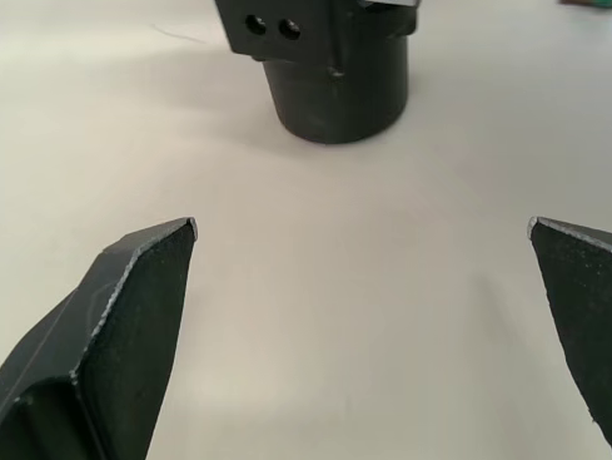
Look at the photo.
Depth of the spot at pixel (x=598, y=382) from the viewer in meters?
=> 0.075 m
Depth of the spot at pixel (x=442, y=302) from the viewer in meters?
=> 0.121 m
Depth of the spot at pixel (x=372, y=14) from the viewer in meters?
=> 0.124 m
Depth of the spot at pixel (x=275, y=449) from the viewer in meters?
=> 0.111 m
Depth of the spot at pixel (x=155, y=334) from the viewer in meters?
=> 0.081 m
